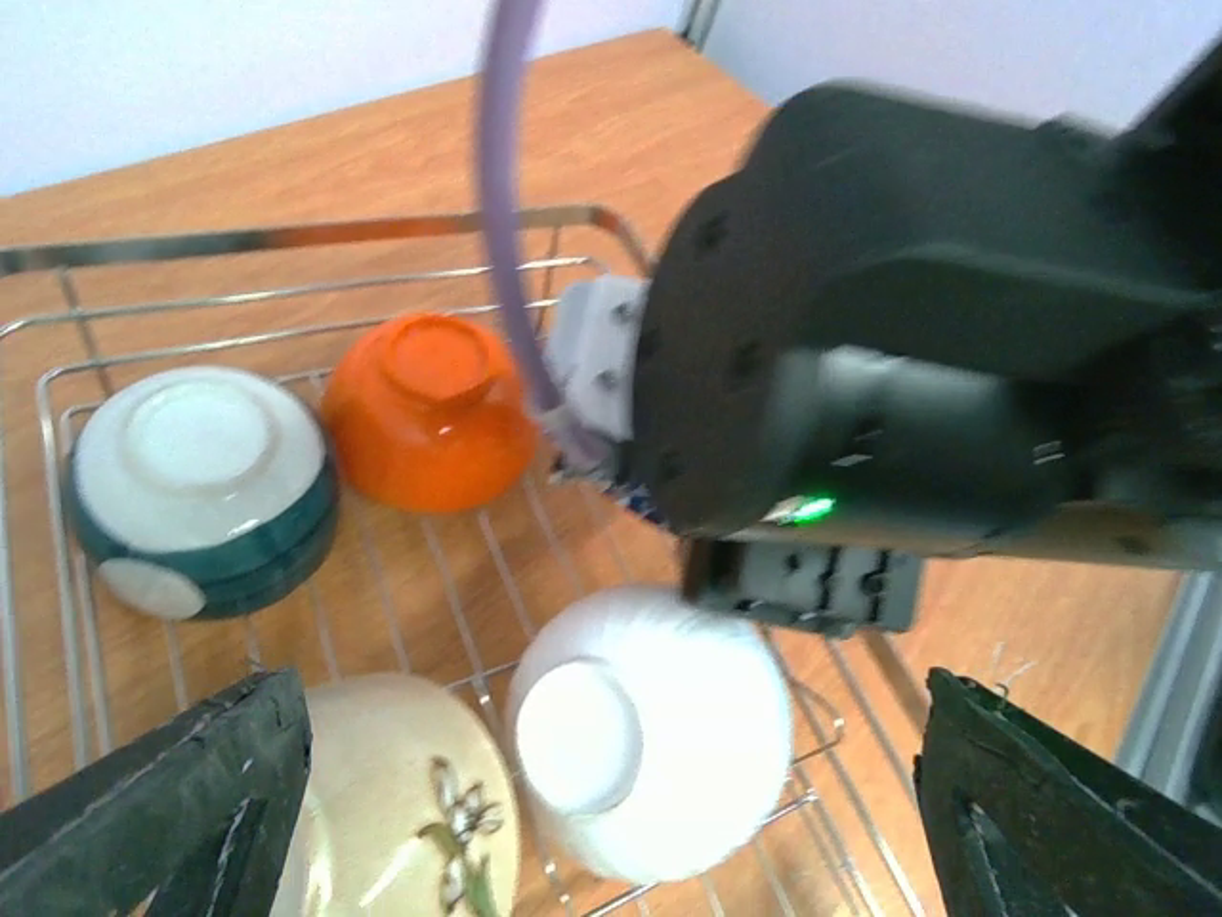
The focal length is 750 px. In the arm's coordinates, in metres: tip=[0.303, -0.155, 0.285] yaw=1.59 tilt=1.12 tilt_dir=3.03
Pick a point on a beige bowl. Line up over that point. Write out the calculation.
Beige bowl: pixel (409, 788)
Spot straight below the gripper: (466, 883)
Error right in the picture ≈ -0.021 m
Error up in the picture ≈ 0.024 m
Picture right, in the arm's axes = (cos(yaw), sin(yaw)) = (cos(1.59), sin(1.59)) = (-0.019, 1.000)
Picture up, in the arm's axes = (-sin(yaw), cos(yaw)) = (-1.000, -0.019)
Move = error right * picture right + error up * picture up = -0.021 * (-0.019, 1.000) + 0.024 * (-1.000, -0.019) = (-0.024, -0.021) m
Goal = tip + move = (0.303, -0.155) + (-0.024, -0.021) = (0.279, -0.176) m
Length of the move = sqrt((-0.024)^2 + (-0.021)^2) = 0.032 m
Already lined up (within 0.02 m)? 0.032 >= 0.02, so no
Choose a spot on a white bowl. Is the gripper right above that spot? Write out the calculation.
White bowl: pixel (652, 725)
Spot straight below the gripper: (466, 883)
Error right in the picture ≈ 0.057 m
Error up in the picture ≈ 0.051 m
Picture right, in the arm's axes = (cos(yaw), sin(yaw)) = (cos(1.59), sin(1.59)) = (-0.019, 1.000)
Picture up, in the arm's axes = (-sin(yaw), cos(yaw)) = (-1.000, -0.019)
Move = error right * picture right + error up * picture up = 0.057 * (-0.019, 1.000) + 0.051 * (-1.000, -0.019) = (-0.052, 0.056) m
Goal = tip + move = (0.303, -0.155) + (-0.052, 0.056) = (0.251, -0.099) m
Length of the move = sqrt((-0.052)^2 + 0.056^2) = 0.076 m
Lined up (within 0.02 m)? 0.076 >= 0.02, so no
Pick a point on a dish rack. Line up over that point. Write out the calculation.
Dish rack: pixel (443, 597)
Spot straight below the gripper: (466, 883)
Error right in the picture ≈ -0.017 m
Error up in the picture ≈ 0.143 m
Picture right, in the arm's axes = (cos(yaw), sin(yaw)) = (cos(1.59), sin(1.59)) = (-0.019, 1.000)
Picture up, in the arm's axes = (-sin(yaw), cos(yaw)) = (-1.000, -0.019)
Move = error right * picture right + error up * picture up = -0.017 * (-0.019, 1.000) + 0.143 * (-1.000, -0.019) = (-0.143, -0.020) m
Goal = tip + move = (0.303, -0.155) + (-0.143, -0.020) = (0.160, -0.175) m
Length of the move = sqrt((-0.143)^2 + (-0.020)^2) = 0.144 m
Already lined up (within 0.02 m)? 0.144 >= 0.02, so no
